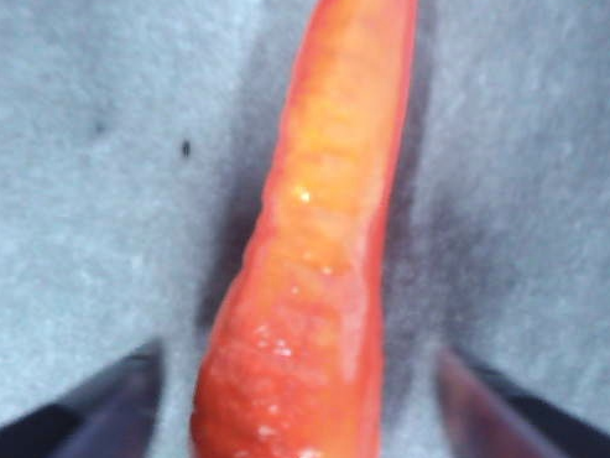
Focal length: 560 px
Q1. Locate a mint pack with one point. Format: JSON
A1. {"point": null}

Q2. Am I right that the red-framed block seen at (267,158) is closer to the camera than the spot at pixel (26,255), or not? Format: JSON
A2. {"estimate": null}

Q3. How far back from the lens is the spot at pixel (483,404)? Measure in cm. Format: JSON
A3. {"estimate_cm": 9.8}

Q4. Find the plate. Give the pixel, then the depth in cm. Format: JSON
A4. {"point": null, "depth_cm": null}

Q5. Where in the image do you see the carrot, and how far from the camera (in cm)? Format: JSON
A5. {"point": [308, 284], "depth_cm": 10.9}

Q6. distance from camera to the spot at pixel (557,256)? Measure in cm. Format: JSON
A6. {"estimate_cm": 13.6}

